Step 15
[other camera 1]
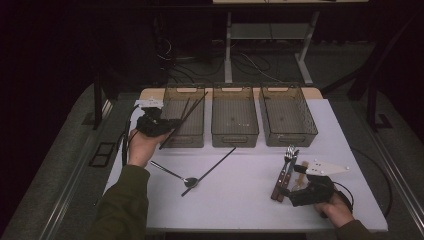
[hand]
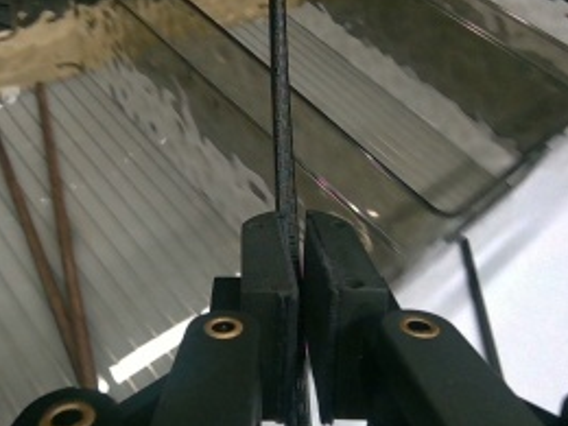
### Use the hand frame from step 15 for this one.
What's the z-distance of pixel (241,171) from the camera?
9.1 inches

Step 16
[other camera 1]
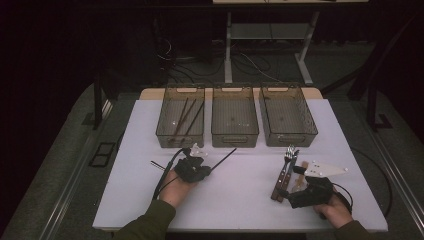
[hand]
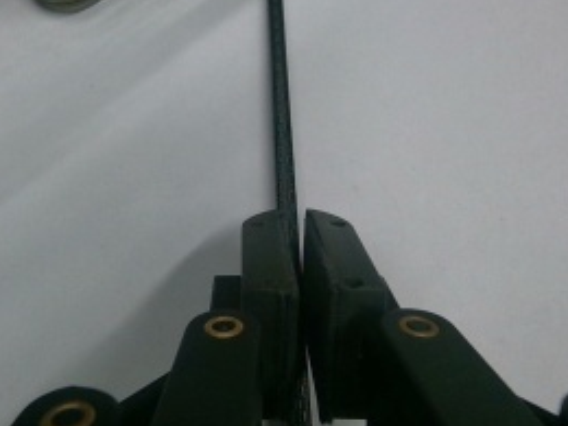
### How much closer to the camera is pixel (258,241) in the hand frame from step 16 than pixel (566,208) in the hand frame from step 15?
9.8 inches

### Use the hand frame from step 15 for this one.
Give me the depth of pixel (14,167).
9.9 inches

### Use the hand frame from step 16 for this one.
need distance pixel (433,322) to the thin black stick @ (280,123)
2.9 inches

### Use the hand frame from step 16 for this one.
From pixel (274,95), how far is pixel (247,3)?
1.4 inches

